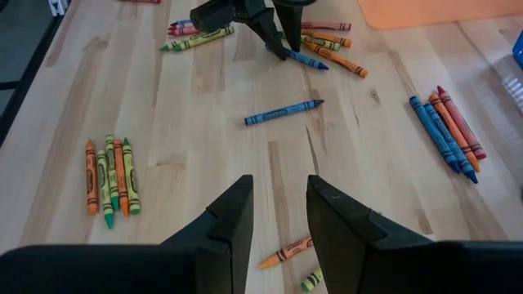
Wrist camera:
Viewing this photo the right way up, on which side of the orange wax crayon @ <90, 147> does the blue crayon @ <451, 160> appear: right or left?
right
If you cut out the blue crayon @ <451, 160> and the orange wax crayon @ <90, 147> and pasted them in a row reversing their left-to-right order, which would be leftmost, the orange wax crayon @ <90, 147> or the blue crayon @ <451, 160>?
the blue crayon
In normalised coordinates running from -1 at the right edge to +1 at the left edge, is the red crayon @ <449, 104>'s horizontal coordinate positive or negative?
negative
